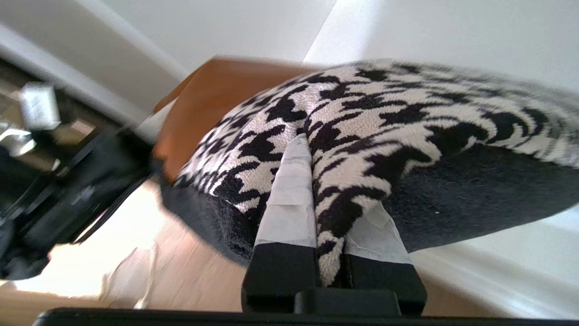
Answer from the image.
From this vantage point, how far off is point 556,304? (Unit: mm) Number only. 611
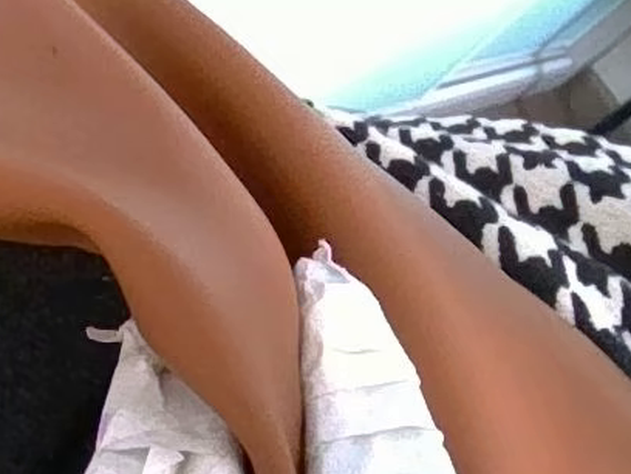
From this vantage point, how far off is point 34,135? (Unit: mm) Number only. 122
